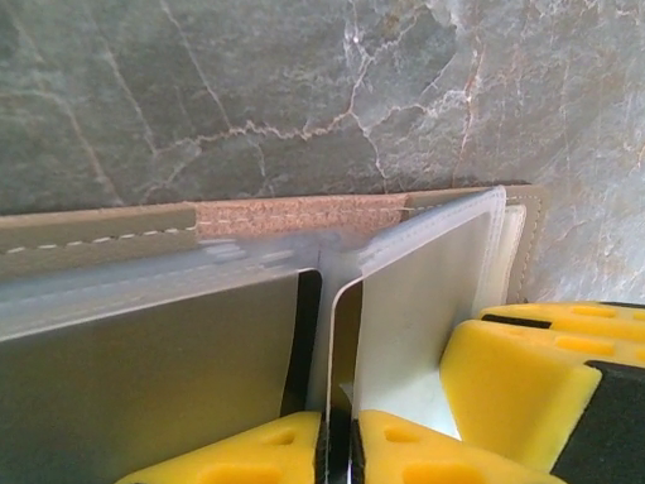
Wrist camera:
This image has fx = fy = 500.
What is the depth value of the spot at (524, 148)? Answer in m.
0.122m

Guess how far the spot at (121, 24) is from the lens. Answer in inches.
2.3in

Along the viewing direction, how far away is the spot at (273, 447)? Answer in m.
0.074m

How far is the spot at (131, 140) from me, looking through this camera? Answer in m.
0.063m

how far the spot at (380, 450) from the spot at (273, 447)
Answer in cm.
1.6cm

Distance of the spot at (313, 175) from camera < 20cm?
yes

